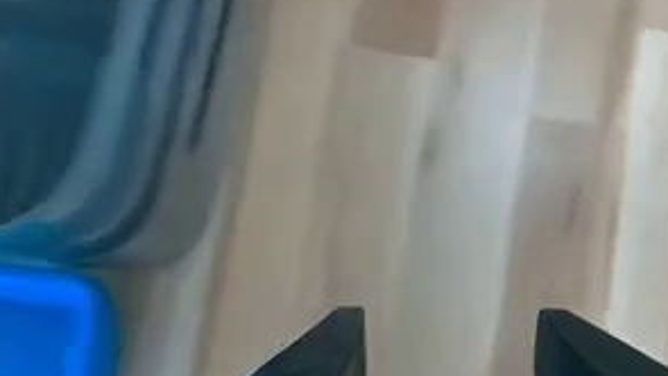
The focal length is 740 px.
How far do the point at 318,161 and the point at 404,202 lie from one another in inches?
1.64

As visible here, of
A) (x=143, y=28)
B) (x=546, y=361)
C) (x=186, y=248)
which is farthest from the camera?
(x=186, y=248)

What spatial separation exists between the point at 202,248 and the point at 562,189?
0.506ft

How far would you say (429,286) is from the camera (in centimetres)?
30.8

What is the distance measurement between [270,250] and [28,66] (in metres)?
0.122

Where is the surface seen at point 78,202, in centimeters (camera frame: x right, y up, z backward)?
(-6.0, -0.4, -17.8)

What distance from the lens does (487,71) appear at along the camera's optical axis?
0.326 metres

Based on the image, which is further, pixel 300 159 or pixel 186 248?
pixel 300 159

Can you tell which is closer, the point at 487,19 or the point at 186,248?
the point at 186,248

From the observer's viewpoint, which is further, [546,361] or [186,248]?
[186,248]

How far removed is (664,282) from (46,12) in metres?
0.281

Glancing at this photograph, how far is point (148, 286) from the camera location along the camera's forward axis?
27.1 centimetres

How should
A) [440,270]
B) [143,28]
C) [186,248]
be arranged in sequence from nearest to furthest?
[143,28] → [186,248] → [440,270]

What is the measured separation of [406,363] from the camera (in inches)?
11.87

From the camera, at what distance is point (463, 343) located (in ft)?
0.989

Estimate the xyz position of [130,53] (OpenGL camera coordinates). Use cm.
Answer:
(-4.5, 3.0, -16.9)

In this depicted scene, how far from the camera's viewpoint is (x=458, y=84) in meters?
0.326

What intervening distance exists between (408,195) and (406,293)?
0.138 feet

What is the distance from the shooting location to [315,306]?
31.0cm

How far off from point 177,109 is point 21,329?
118 millimetres

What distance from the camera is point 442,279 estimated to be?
308mm

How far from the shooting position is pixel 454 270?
0.308 meters

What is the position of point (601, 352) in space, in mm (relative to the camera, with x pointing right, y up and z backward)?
(32, -20, -85)
